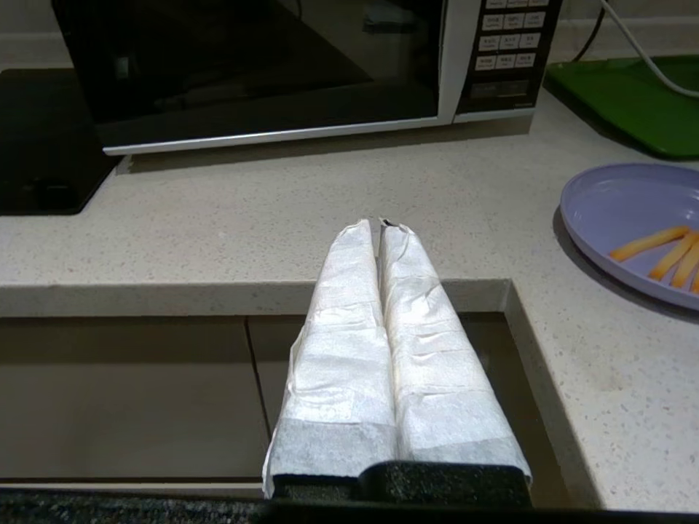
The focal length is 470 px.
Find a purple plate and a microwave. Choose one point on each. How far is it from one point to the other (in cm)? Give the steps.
Purple plate: pixel (627, 201), depth ~ 43.8 cm
Microwave: pixel (209, 73), depth ~ 45.9 cm
Difference across the image ~ 41.8 cm
Depth difference = 45.9 - 43.8 = 2.1 cm
Straight-line distance = sqrt(difference across the image**2 + depth difference**2) = sqrt(41.8**2 + 2.1**2) = 41.9 cm
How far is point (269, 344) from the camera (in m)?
0.463
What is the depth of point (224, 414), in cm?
53.4
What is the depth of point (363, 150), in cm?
54.7
